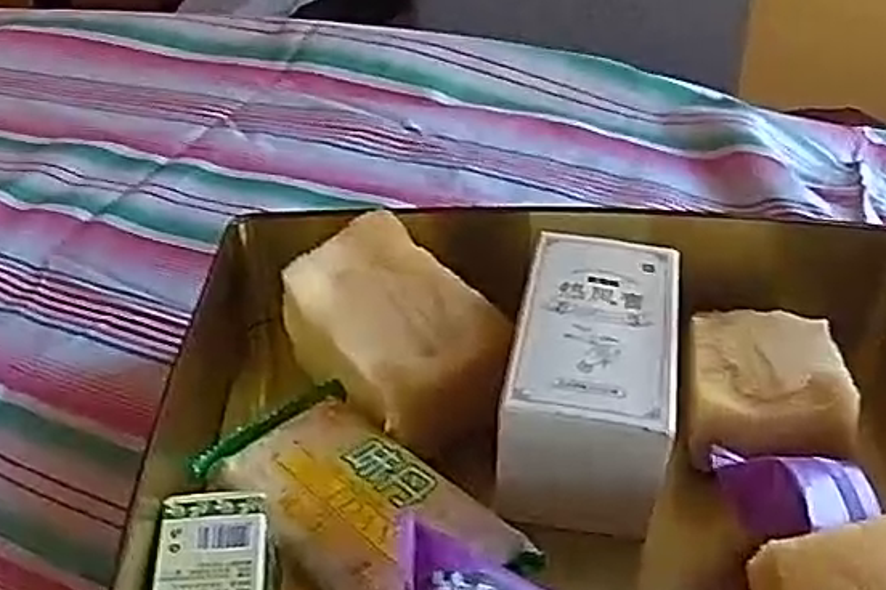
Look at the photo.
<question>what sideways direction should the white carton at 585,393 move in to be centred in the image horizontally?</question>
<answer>left</answer>
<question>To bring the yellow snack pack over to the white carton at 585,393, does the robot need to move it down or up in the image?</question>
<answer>up</answer>
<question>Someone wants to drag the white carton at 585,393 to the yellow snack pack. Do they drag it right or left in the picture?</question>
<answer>left</answer>
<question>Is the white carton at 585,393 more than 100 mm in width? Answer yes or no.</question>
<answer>no</answer>
